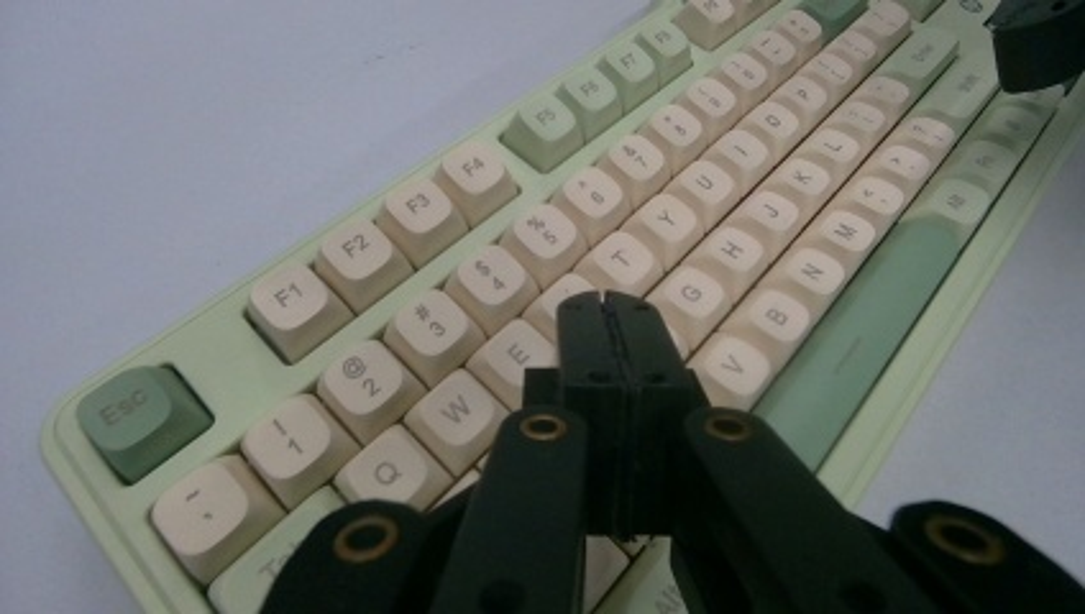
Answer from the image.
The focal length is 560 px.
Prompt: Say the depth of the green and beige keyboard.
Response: Around 160 millimetres.

